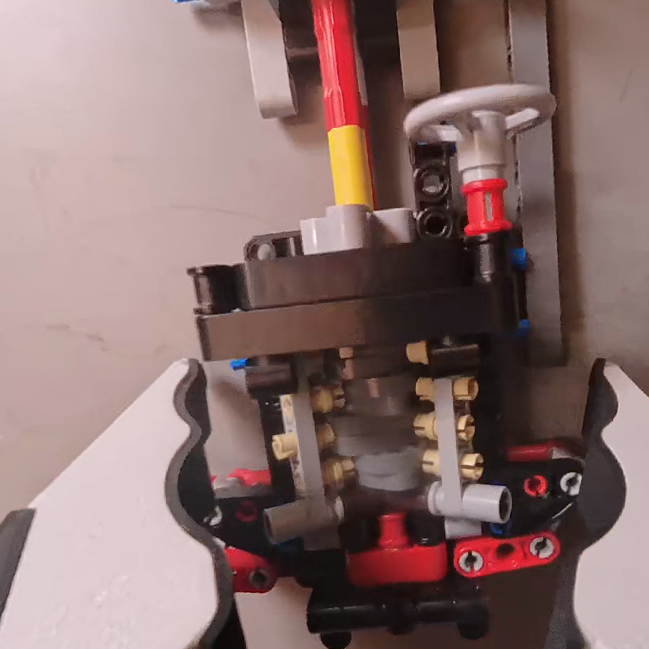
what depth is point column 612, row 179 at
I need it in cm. 14.3 centimetres
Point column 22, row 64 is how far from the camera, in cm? 16.2 centimetres
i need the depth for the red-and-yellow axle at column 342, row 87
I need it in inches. 5.0 inches
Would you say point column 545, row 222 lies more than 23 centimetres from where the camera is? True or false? False
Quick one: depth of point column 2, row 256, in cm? 16.6 centimetres
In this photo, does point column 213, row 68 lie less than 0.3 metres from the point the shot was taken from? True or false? True
